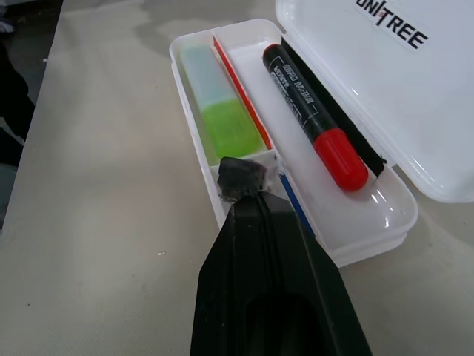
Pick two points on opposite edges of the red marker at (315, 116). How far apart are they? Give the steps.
Real size ≈ 1.5 cm
Endpoints: (301, 125), (326, 110)
Apparent size = √((326 - 301)² + (125 - 110)²) = 29 px
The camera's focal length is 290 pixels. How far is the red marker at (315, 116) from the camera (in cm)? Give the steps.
Depth = focal length × real size / apparent size = 290 × 1.5 / 29 = 15.0 cm
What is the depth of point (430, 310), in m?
0.112
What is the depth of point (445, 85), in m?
0.113
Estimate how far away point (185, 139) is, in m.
0.177
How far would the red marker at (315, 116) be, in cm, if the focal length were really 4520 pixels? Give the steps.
Depth = focal length × real size / apparent size = 4520 × 1.5 / 29 = 233.8 cm
